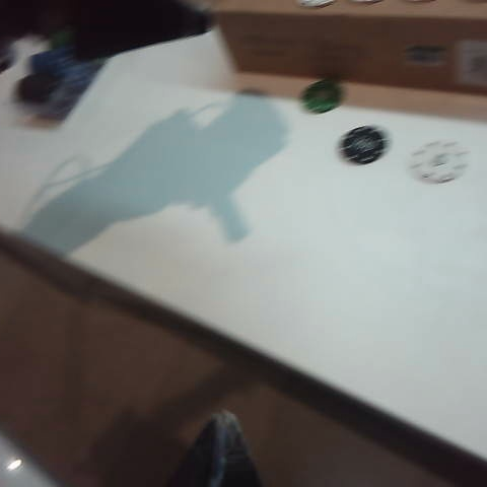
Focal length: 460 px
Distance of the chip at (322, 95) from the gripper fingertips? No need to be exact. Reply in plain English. The gap from the gripper tips to the chip at (322, 95) is around 36 centimetres.
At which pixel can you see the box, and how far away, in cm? (391, 45), 36 centimetres
